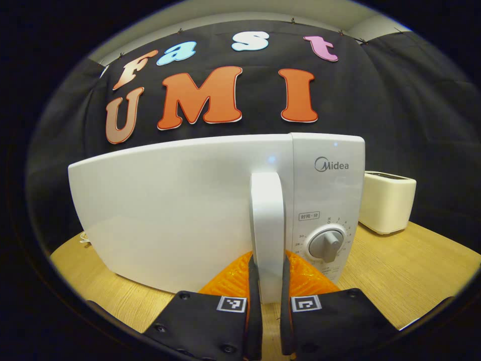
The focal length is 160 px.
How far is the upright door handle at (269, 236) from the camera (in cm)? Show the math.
True span ≈ 2.2 cm
Edge pixels: (251, 237), (284, 236)
Span in pixels = √((284 - 251)² + (237 - 236)²) = 33 px
Distance = focal length · true span / span in pixels = 160 · 2.2 / 33 = 10.7 cm
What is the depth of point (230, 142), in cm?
11.3
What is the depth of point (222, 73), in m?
0.510
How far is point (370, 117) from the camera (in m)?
0.598
